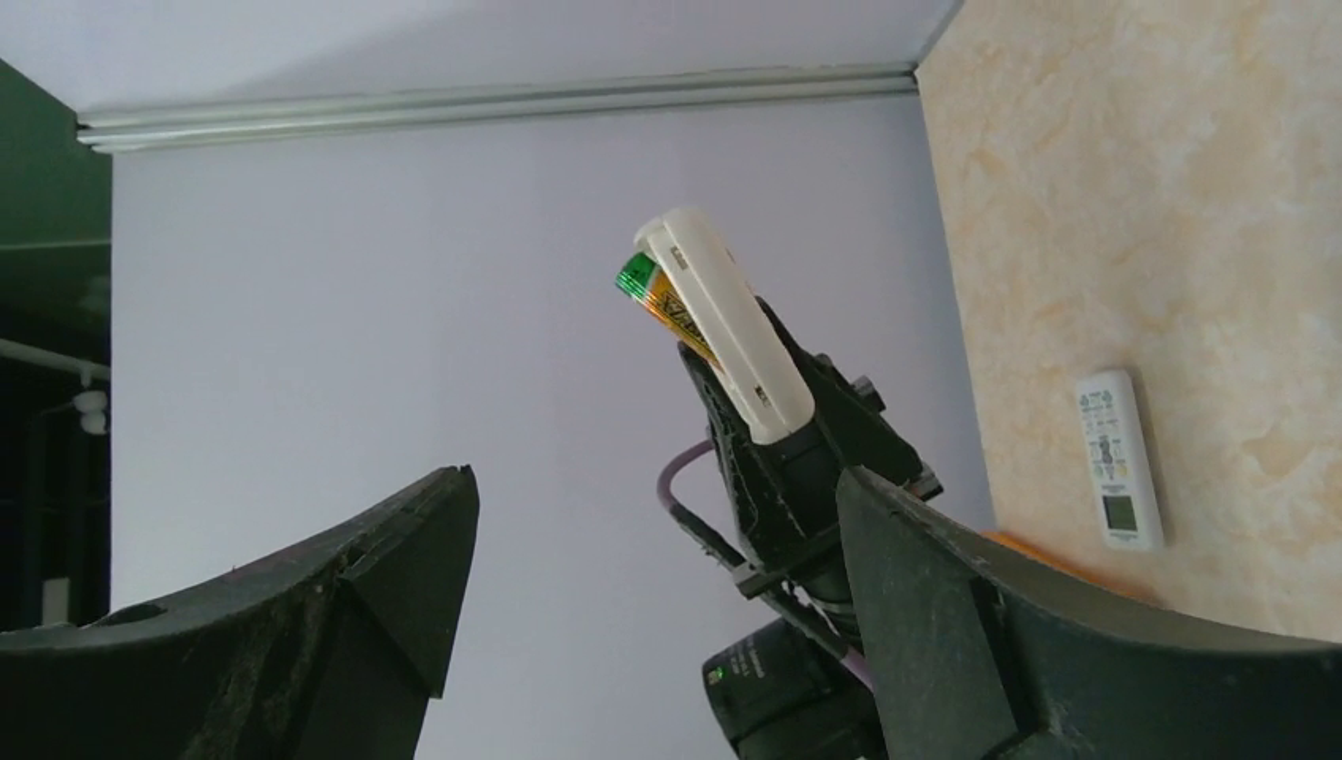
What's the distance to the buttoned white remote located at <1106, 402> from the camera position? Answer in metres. 0.500 m
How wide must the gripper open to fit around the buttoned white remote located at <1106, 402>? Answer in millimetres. 41 mm
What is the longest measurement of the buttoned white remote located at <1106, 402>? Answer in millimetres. 128 mm
